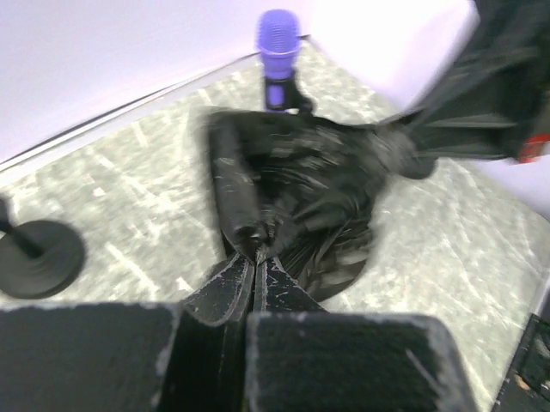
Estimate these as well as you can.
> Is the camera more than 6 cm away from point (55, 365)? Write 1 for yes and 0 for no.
0
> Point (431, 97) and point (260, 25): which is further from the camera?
point (260, 25)
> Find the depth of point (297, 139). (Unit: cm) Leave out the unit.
15.2
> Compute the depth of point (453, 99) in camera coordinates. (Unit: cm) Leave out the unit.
20.2
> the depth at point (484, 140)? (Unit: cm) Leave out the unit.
22.2
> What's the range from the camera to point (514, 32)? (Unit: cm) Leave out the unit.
18.2
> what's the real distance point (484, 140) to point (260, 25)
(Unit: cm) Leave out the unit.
24.8
